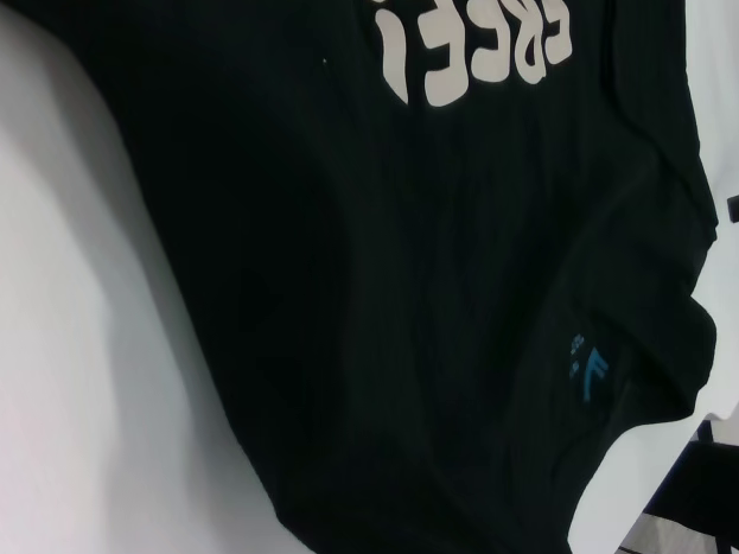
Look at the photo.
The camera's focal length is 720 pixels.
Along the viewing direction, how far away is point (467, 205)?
273 mm

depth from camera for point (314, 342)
172 mm

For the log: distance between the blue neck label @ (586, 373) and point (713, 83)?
360 mm

